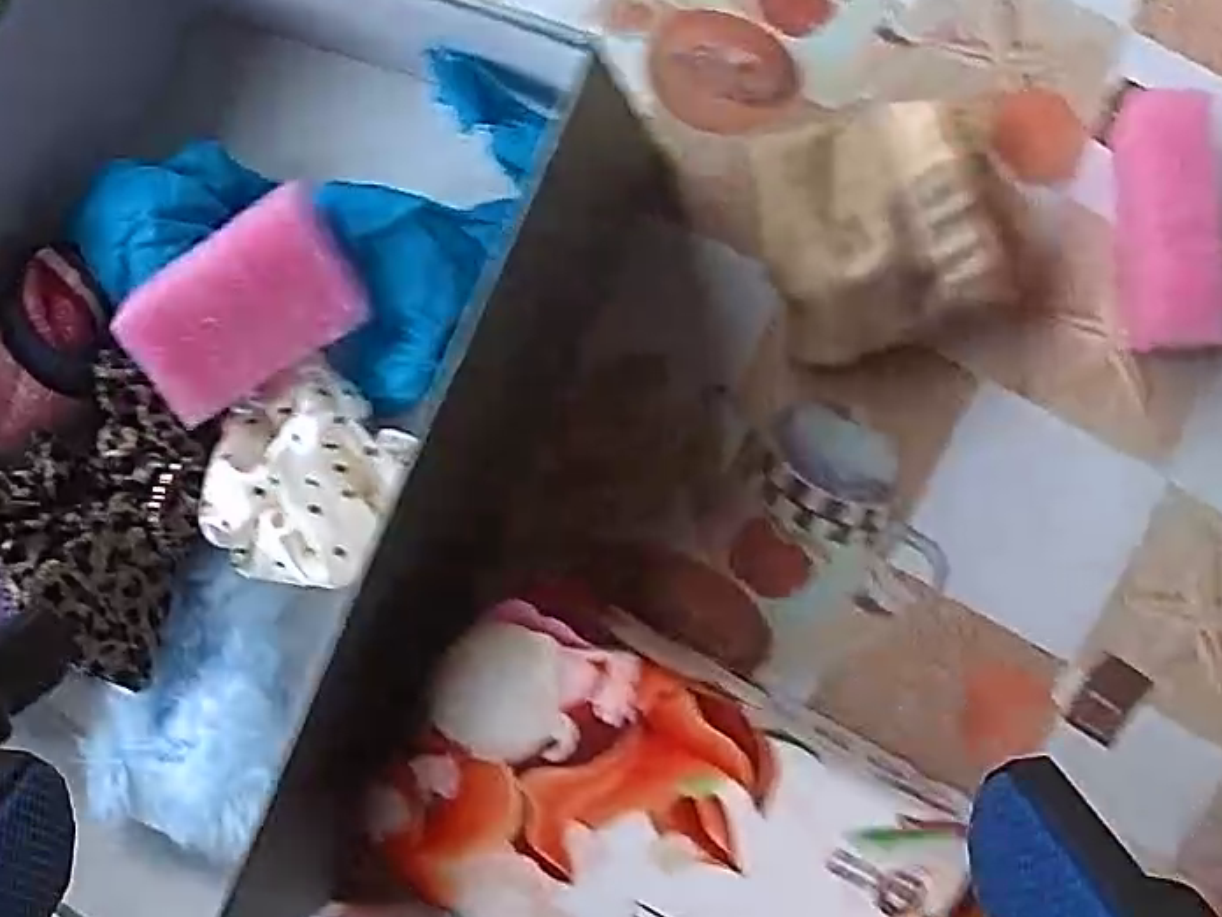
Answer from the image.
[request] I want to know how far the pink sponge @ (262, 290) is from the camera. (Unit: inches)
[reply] 11.8 inches.
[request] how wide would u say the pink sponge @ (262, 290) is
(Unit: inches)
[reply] 1.8 inches.
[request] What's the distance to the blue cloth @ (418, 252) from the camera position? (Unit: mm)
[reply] 304 millimetres.
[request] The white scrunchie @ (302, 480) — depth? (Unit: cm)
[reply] 29.9 centimetres.
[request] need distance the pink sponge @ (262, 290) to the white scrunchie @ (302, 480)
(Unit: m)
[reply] 0.055 metres.
